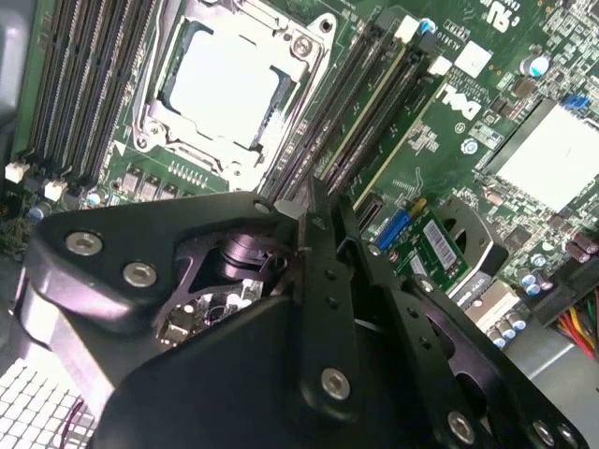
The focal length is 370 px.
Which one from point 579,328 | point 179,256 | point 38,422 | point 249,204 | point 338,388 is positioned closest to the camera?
point 338,388

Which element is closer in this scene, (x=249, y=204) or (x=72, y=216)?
(x=72, y=216)

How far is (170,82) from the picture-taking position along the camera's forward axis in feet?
0.57

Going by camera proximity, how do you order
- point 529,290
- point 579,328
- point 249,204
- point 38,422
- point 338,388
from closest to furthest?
point 338,388 → point 249,204 → point 38,422 → point 579,328 → point 529,290

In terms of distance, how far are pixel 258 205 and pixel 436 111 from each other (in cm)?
11.4

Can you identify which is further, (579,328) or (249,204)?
(579,328)

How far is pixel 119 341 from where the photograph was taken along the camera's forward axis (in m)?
0.07

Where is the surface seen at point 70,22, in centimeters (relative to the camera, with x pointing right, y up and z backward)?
(-10.4, 9.1, -16.7)

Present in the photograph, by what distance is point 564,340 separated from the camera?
219 mm

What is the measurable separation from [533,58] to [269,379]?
0.604ft

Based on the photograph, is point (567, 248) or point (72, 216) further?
point (567, 248)

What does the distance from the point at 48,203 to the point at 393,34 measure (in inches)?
8.15

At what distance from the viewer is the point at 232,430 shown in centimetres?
5.6

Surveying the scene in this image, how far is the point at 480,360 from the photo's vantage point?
0.10 m

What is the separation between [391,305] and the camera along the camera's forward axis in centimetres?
9.7

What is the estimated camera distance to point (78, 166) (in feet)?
0.66

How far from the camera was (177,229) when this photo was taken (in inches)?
3.47

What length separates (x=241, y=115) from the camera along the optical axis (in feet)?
0.59

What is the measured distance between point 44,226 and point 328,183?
147 mm

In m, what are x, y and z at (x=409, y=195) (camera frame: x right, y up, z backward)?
(0.061, 0.015, -0.204)

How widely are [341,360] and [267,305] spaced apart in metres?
0.02

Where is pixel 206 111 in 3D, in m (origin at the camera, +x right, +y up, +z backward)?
(-0.044, 0.053, -0.179)

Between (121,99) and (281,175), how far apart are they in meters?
0.09
